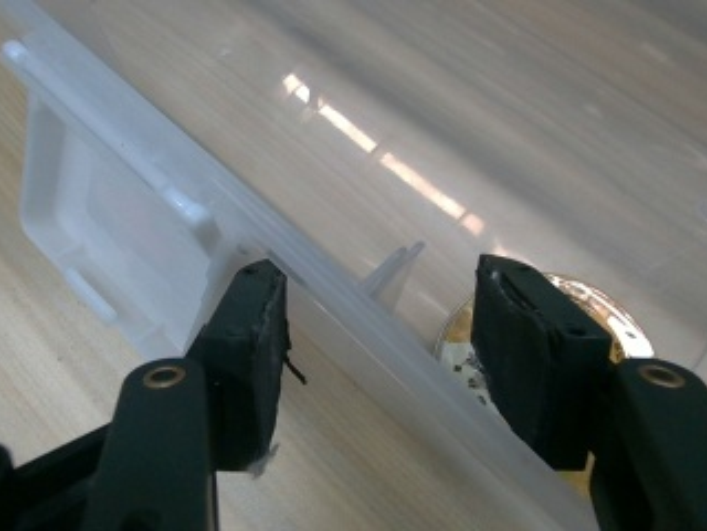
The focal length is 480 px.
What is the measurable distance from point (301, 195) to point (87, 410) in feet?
0.369

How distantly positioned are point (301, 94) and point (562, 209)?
0.403 ft

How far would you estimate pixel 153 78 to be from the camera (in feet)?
0.709

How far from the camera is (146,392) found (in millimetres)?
63

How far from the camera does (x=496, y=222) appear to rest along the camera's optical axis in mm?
197

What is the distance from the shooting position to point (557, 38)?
23.2cm

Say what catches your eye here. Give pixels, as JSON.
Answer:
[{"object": "latch", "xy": [109, 248]}]

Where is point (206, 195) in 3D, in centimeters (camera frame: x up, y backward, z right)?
(1.2, -8.3, -2.6)

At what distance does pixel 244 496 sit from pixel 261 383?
0.105 meters

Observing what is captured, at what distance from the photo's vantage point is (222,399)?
0.071m

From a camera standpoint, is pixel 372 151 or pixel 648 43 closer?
pixel 372 151

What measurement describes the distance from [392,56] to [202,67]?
0.088m

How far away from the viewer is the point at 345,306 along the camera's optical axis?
0.183 meters

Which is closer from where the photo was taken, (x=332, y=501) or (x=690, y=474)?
(x=690, y=474)

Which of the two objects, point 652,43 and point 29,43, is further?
point 652,43

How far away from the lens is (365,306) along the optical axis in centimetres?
18.3

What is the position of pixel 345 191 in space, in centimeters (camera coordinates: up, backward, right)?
(3.1, -19.9, -0.3)

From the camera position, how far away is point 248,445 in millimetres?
74
